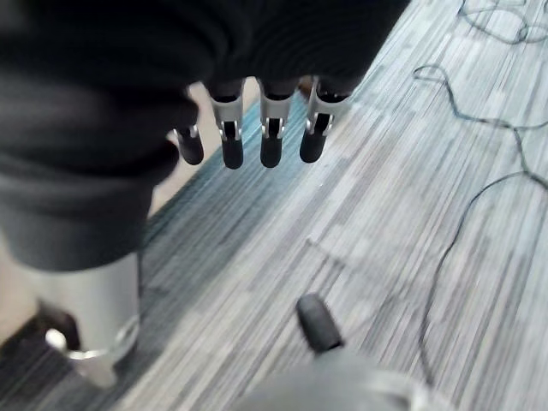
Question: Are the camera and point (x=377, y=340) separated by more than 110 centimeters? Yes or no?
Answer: No

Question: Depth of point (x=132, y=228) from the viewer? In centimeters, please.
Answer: About 12.8 centimeters

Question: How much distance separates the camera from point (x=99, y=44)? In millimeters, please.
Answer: About 64 millimeters

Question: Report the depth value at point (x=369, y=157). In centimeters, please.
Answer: About 68.8 centimeters

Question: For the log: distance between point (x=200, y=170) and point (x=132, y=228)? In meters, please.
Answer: About 0.610 meters

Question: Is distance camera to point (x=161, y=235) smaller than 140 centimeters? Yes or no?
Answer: Yes

